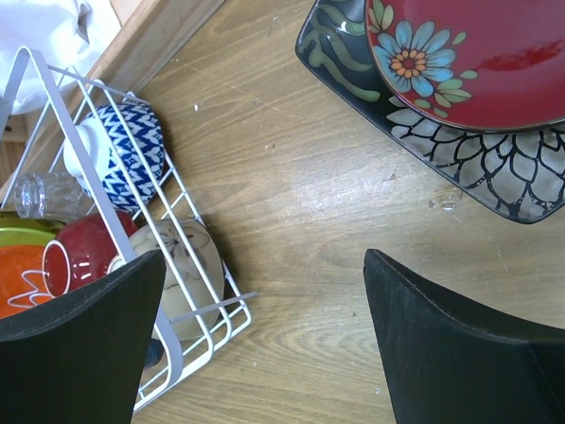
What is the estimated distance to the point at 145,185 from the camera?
0.358m

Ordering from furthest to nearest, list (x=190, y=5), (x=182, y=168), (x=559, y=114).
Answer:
(x=182, y=168) > (x=190, y=5) > (x=559, y=114)

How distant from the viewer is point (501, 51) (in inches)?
7.68

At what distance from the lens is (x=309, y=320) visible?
0.297 meters

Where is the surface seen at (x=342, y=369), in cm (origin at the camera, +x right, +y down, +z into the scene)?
(4.5, 12.0, 28.2)

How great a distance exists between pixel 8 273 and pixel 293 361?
1.139ft

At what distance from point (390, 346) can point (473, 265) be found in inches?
5.38

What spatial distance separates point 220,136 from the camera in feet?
1.120

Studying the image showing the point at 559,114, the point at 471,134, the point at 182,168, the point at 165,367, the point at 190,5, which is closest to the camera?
the point at 559,114

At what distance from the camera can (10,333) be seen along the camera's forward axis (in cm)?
7.1

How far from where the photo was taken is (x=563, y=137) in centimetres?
18.3

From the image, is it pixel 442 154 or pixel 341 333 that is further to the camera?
pixel 341 333

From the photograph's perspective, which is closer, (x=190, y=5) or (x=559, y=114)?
(x=559, y=114)

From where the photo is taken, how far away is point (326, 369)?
290mm

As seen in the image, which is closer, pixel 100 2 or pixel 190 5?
pixel 190 5

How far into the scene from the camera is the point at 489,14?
0.648 feet

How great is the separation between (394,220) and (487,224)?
0.056 metres

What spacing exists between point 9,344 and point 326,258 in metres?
0.235

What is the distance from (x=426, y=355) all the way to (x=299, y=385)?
24.5cm

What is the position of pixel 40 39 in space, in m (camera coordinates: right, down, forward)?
(-0.261, -0.186, 0.390)

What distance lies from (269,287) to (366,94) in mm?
174

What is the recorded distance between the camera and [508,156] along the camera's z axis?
19.7cm

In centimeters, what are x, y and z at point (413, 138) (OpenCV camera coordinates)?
(7.6, -4.3, 21.7)
